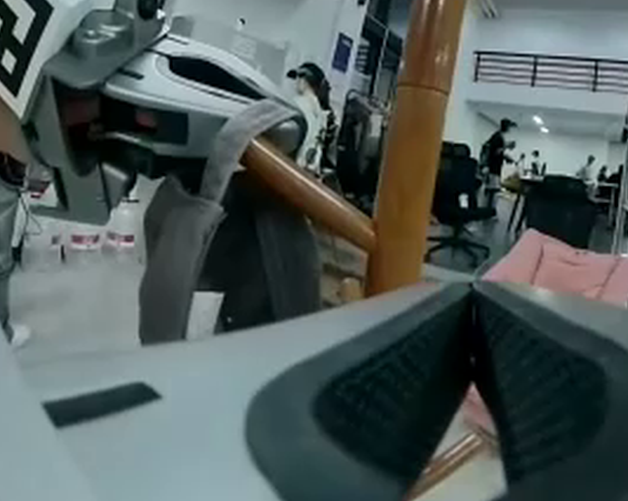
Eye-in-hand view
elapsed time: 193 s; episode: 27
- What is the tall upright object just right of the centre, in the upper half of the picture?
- A wooden pole
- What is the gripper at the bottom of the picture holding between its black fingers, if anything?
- Nothing
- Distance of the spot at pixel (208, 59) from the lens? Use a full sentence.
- From the viewpoint of this photo, the spot at pixel (208, 59) is 0.22 metres away.
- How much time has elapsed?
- 193 s
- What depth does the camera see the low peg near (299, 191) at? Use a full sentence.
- From the viewpoint of this photo, the low peg near (299, 191) is 0.19 metres away.
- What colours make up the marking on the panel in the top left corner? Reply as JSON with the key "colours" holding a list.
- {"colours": ["black", "white"]}
